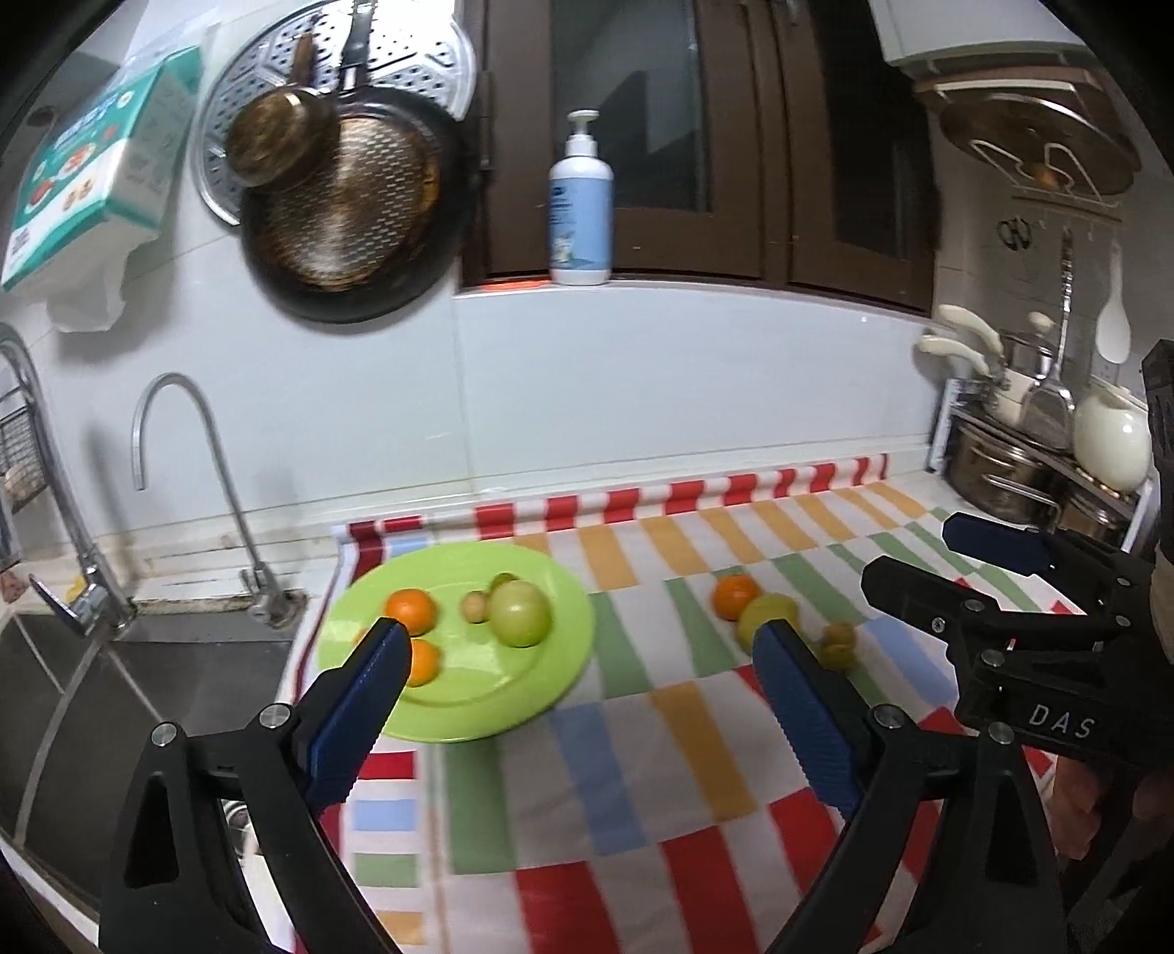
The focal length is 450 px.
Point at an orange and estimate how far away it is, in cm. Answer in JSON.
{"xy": [735, 591], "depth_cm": 33.5}
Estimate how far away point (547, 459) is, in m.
0.465
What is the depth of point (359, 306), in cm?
33.0
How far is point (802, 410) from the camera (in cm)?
51.1
